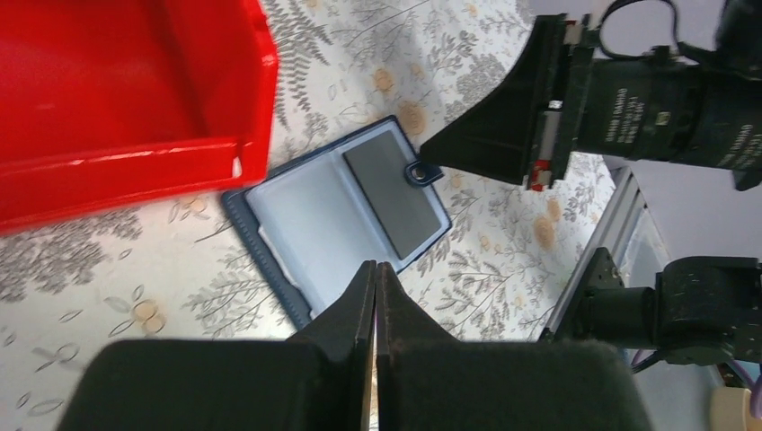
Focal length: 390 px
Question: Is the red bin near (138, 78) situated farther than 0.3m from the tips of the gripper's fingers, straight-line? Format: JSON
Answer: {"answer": false}

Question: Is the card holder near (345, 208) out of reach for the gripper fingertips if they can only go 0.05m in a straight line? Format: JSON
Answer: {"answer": true}

